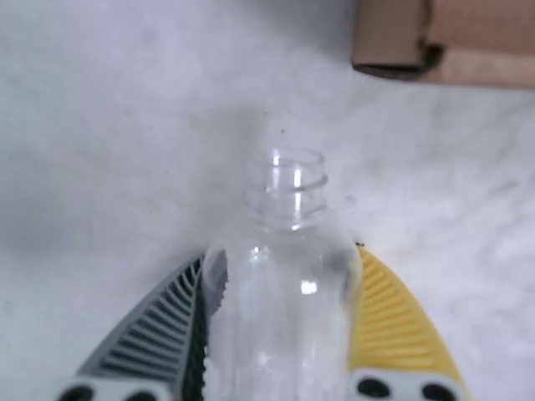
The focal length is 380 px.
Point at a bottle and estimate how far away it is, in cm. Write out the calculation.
Position in the image: (281, 269)
Opposite edges: (202, 274), (360, 274)
Size in the image = 360 - 202 = 158 px
True size ~ 5.6 cm
Depth = focal length * true size / size in the image = 380 * 5.6 / 158 = 13.5 cm
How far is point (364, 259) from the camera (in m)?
0.133
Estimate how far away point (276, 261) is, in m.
0.132
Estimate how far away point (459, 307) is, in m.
0.130
